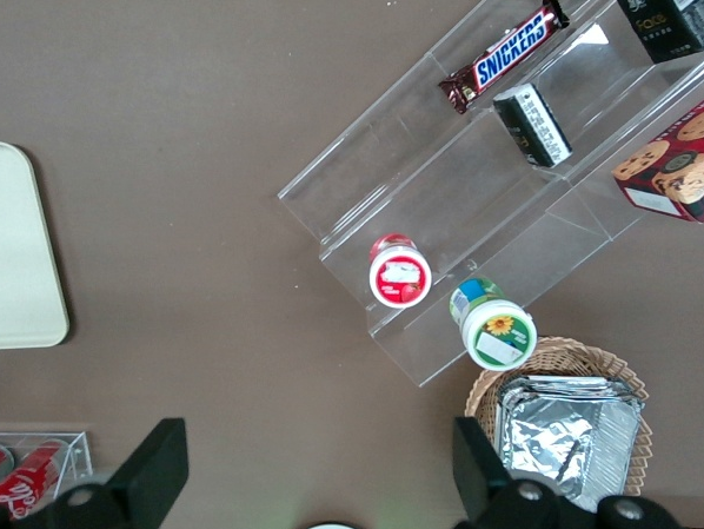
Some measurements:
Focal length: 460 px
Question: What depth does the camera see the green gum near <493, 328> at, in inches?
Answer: Somewhere near 13.7 in.

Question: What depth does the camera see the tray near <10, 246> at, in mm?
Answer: Looks like 575 mm.

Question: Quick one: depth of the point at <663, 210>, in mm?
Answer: Depth: 359 mm.

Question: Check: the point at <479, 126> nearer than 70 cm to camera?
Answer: Yes.

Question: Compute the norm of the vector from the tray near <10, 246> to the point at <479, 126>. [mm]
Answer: It's about 591 mm.

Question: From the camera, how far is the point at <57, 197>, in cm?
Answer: Somewhere near 56.0 cm.

